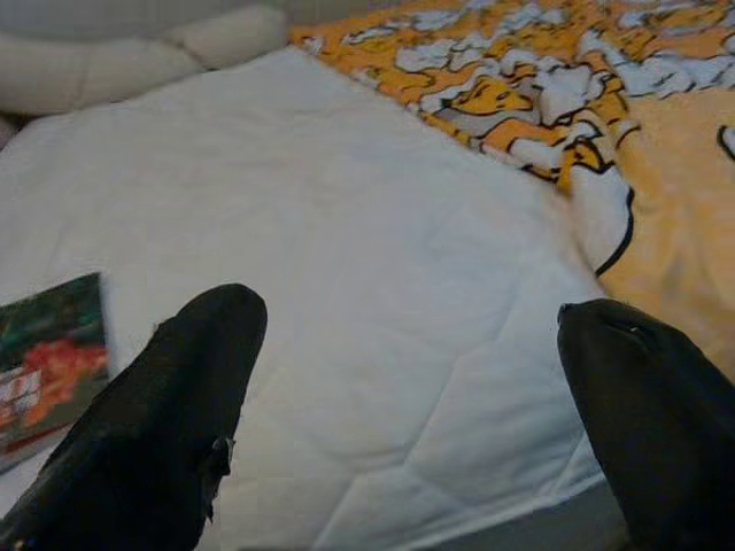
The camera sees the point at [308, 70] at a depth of 39.0in.
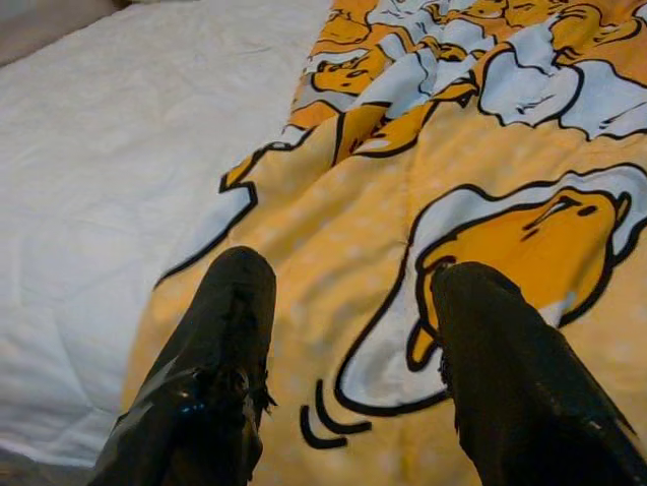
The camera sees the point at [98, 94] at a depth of 26.9in.
